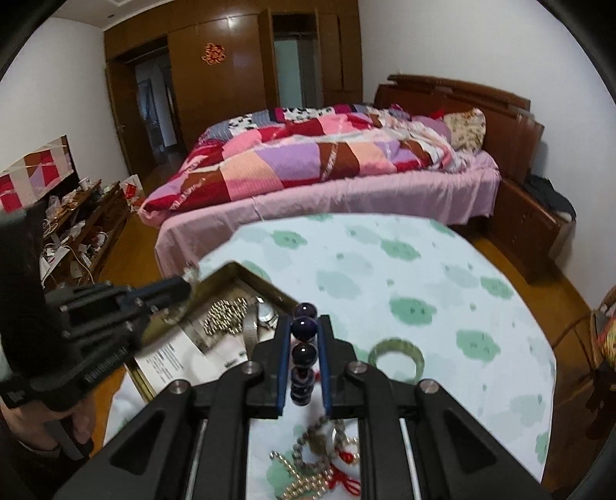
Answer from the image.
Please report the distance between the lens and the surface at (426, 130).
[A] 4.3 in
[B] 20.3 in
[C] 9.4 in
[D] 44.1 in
[D] 44.1 in
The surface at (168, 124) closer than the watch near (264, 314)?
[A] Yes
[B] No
[B] No
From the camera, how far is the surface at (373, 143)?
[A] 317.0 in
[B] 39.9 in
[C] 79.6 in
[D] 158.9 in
[B] 39.9 in
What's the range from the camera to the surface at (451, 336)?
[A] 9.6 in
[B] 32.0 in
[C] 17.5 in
[A] 9.6 in
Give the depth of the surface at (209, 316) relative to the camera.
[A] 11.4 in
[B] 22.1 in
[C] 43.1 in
[A] 11.4 in
